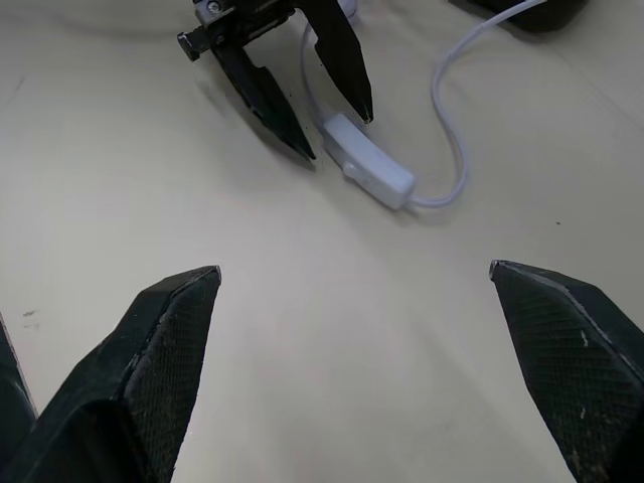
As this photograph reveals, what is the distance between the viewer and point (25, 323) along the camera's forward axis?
0.176 m

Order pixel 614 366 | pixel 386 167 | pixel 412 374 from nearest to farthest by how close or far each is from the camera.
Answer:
pixel 614 366 < pixel 412 374 < pixel 386 167

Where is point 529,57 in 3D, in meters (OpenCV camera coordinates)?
(0.165, -0.143, 0.305)

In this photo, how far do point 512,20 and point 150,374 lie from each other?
0.360 metres

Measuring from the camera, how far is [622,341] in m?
0.062

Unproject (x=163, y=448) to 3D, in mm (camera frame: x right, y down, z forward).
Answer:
(-26, 35, 67)

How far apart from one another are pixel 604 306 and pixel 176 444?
8.2 cm

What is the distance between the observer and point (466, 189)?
244 mm

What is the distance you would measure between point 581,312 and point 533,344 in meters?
0.016

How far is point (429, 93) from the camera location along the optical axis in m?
0.273

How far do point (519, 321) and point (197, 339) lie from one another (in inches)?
2.81

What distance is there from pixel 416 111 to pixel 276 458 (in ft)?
0.723

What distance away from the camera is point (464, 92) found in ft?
0.915

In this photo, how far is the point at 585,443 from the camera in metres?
0.066

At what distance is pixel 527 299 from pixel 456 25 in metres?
0.293

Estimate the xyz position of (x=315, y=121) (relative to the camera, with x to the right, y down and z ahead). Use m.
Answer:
(-0.001, -0.075, 0.247)

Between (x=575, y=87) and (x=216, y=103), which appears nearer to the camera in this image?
(x=216, y=103)

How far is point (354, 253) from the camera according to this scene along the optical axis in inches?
8.44

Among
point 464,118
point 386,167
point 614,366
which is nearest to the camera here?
point 614,366

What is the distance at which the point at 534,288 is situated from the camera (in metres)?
0.082

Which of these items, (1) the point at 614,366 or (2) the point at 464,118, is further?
(2) the point at 464,118

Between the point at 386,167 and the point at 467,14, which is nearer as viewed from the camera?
the point at 386,167

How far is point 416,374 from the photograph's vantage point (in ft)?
0.602
